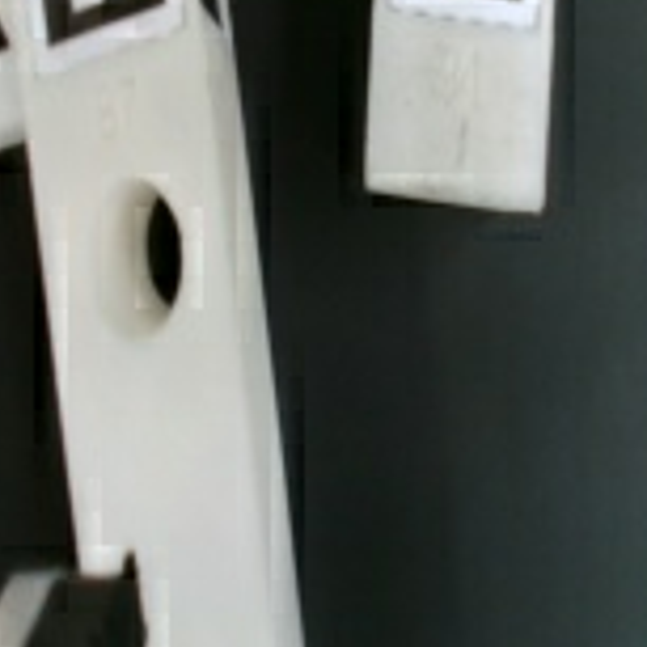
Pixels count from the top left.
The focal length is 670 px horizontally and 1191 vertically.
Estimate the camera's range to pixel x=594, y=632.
From the lens, pixel x=594, y=632 is about 143 millimetres away.
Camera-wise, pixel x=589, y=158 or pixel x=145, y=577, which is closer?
In this photo, of pixel x=589, y=158 and pixel x=145, y=577, the one closer to the camera is pixel x=145, y=577.
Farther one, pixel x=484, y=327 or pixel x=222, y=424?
Of the two, pixel x=484, y=327 and pixel x=222, y=424, the farther is pixel x=484, y=327.
